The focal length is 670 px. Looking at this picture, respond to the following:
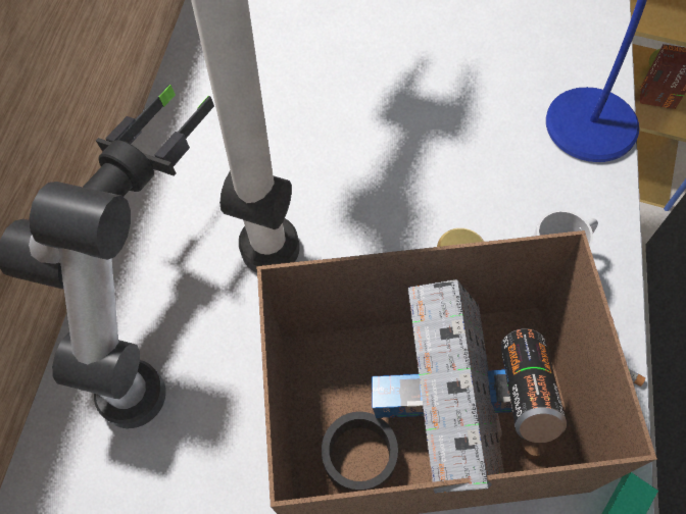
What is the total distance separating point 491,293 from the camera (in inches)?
35.33

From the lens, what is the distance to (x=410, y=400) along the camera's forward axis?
32.07 inches

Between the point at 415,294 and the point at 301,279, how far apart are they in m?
0.155

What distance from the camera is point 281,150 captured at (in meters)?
1.109

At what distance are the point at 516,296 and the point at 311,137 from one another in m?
0.435

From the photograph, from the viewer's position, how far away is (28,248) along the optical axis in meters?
0.731

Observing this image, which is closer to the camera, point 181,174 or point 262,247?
point 262,247

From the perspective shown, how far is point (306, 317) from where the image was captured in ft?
2.960

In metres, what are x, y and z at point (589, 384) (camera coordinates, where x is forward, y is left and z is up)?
(0.800, -0.295, -0.153)

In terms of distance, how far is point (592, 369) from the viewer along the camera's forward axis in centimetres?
78.5

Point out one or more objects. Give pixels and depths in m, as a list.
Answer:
- box [454,386]: 0.675 m
- can [532,387]: 0.718 m

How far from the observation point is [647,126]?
1834 millimetres

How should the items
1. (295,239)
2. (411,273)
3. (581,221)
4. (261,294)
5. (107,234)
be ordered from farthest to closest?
(295,239)
(581,221)
(411,273)
(261,294)
(107,234)

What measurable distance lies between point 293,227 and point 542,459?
18.56 inches

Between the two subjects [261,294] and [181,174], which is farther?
[181,174]

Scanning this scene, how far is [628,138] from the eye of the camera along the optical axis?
1.079m

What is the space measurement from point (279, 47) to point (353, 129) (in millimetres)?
230

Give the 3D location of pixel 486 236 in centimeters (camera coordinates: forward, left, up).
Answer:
(102.4, -21.9, 3.2)
